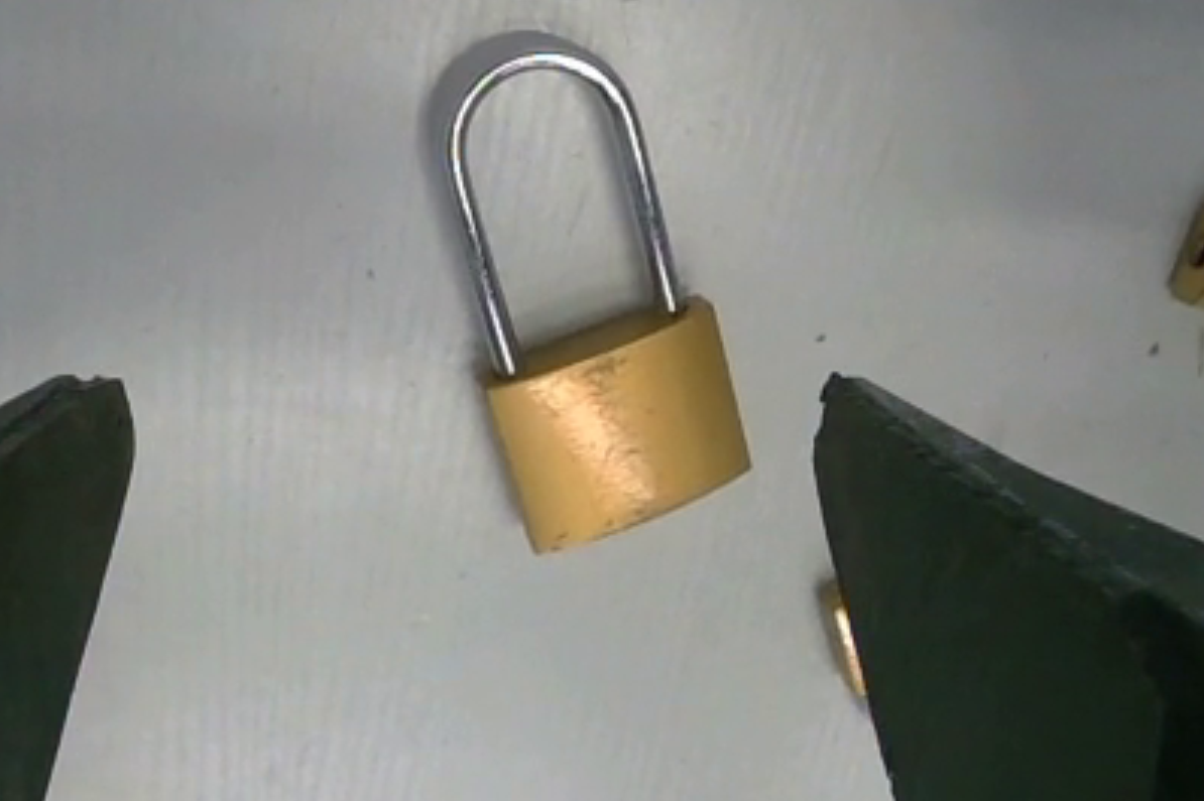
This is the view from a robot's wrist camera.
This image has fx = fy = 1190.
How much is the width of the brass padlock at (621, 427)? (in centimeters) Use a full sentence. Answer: To grasp the brass padlock at (621, 427), the gripper must open about 5 cm.
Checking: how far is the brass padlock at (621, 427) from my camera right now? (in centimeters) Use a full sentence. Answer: The depth of the brass padlock at (621, 427) is 27 cm.
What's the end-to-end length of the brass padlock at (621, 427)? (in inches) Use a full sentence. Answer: Judging from the image, the brass padlock at (621, 427) is about 5 in long.
